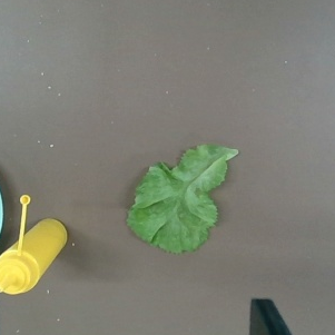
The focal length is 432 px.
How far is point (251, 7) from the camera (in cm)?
55.9
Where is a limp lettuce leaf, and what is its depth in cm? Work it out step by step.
Location: (178, 197)
Edges: (161, 248), (195, 146)
Apparent size = √((195 − 161)² + (248 − 146)²) = 108 px
True size ≈ 14.5 cm
Distance from the camera = focal length × true size / apparent size = 432 × 14.5 / 108 = 58.0 cm
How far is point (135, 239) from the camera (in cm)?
58.6
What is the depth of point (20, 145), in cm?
57.5
